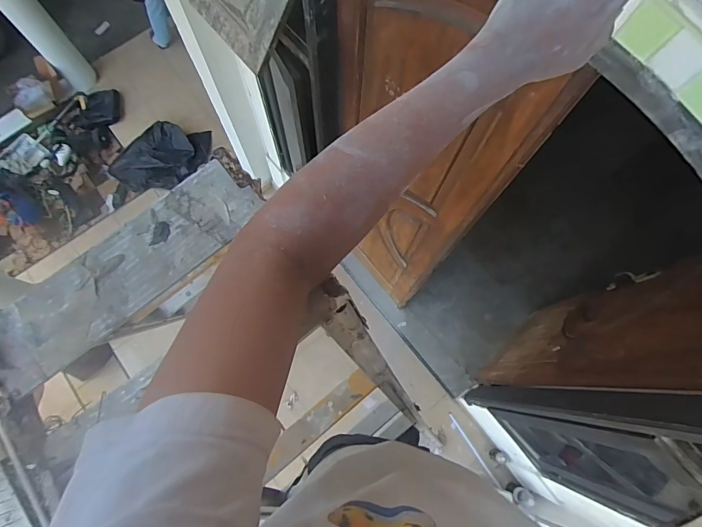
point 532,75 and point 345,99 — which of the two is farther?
point 345,99

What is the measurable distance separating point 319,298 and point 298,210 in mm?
88

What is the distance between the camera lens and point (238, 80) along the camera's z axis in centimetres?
205.0

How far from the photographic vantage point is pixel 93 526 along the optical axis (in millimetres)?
161

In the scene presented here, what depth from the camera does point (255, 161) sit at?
2.626 meters

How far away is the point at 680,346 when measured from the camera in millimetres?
1171

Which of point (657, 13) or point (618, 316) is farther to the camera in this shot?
point (618, 316)

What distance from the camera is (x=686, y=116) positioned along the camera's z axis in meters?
0.512

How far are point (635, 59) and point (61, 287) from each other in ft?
2.282

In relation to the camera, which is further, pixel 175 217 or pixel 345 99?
pixel 345 99

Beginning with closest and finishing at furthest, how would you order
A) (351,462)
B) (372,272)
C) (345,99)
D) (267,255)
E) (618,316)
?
(267,255) → (351,462) → (345,99) → (618,316) → (372,272)

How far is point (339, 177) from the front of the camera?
0.305 metres

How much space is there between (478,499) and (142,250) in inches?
15.65

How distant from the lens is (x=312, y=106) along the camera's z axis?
1.489 m

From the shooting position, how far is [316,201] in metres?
0.297

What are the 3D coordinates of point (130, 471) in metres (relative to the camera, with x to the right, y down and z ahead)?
(-0.101, 0.095, 0.178)

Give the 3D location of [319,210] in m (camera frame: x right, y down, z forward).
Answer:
(-0.024, -0.040, 0.298)

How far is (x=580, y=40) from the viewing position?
0.347 metres

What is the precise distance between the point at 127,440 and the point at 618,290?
7.103 feet

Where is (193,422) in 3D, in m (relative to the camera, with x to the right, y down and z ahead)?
(-0.079, 0.079, 0.196)

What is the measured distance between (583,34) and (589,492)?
2.020 m

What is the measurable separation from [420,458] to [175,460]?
0.349 m

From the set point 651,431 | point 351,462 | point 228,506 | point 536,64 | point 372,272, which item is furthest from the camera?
point 372,272
